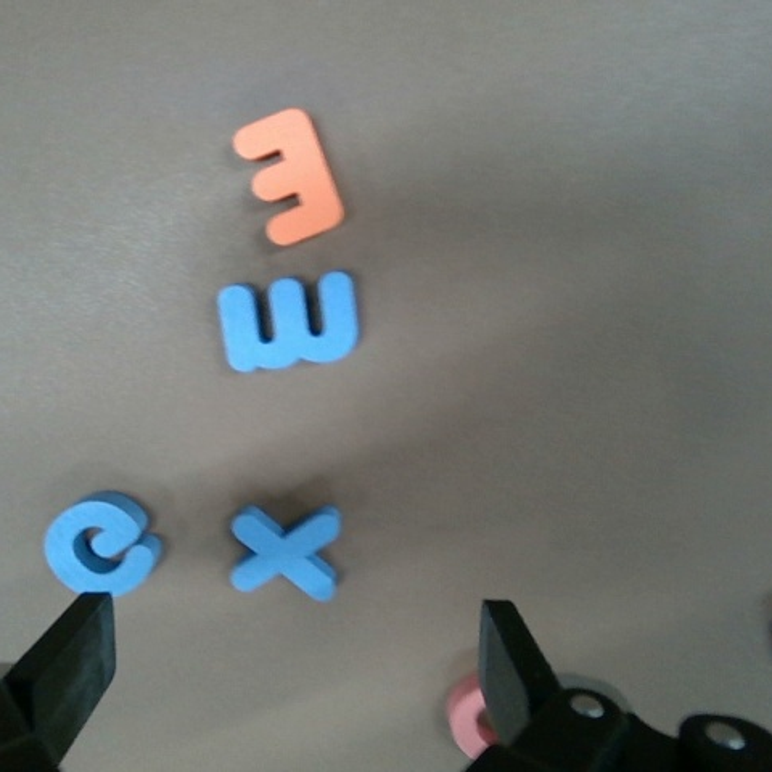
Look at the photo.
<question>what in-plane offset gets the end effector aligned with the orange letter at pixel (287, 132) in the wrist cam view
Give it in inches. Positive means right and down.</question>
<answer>-0.1, -5.1</answer>
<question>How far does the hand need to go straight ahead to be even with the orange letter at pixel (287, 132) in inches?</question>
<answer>0.3</answer>
